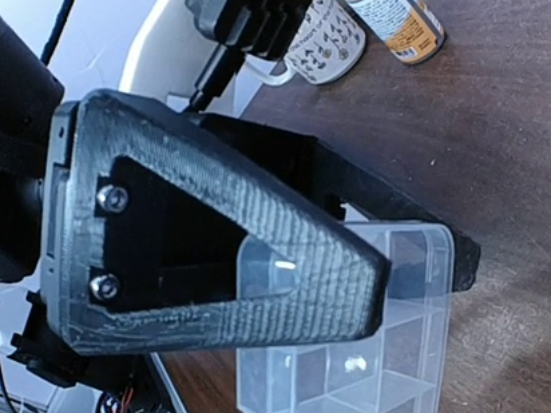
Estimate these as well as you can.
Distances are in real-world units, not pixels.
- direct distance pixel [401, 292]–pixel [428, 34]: 33cm
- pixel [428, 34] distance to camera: 37cm
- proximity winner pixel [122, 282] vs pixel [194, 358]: pixel [122, 282]
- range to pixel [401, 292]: 11cm
